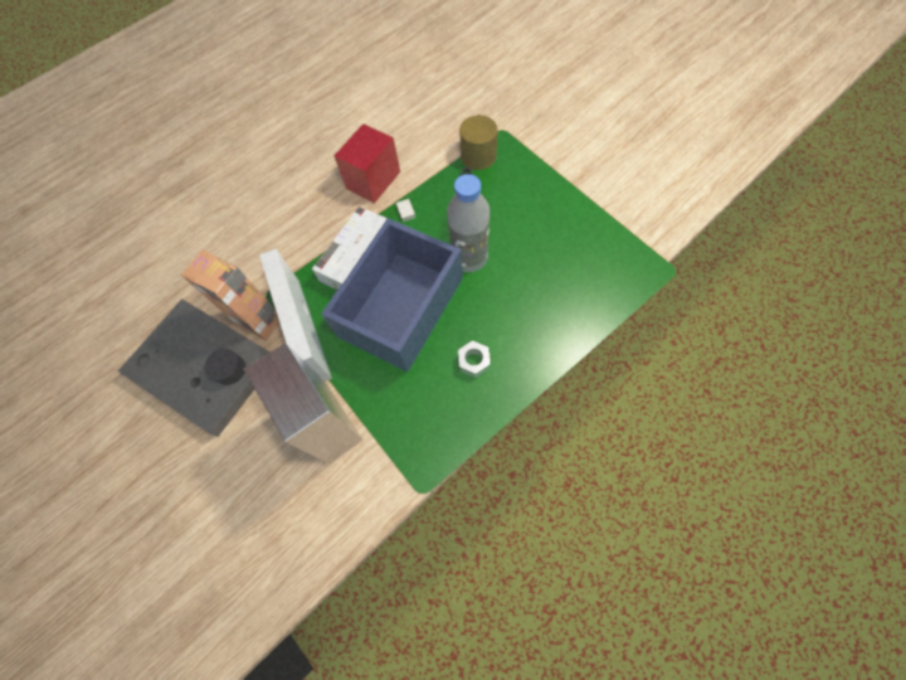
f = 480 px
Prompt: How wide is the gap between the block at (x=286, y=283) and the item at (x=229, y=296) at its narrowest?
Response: 1.4 cm

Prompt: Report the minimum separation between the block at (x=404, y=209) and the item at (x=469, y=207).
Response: 8.2 cm

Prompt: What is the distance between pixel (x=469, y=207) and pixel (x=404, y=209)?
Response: 18.4 cm

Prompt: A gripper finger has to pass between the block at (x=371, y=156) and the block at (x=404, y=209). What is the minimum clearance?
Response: 3.5 cm

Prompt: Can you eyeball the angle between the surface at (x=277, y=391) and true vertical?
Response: 90 deg

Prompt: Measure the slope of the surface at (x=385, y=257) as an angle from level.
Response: 89 deg

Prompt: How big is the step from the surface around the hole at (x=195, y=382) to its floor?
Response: 1.6 cm

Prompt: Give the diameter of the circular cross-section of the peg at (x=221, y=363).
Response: 4.3 cm

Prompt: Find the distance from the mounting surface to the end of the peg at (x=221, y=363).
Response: 2.3 cm

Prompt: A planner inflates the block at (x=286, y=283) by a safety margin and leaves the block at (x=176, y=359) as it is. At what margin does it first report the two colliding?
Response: 3.6 cm

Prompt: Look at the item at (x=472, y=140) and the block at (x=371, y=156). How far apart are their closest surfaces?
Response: 9.9 cm

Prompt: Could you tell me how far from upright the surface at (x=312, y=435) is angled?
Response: 0 deg

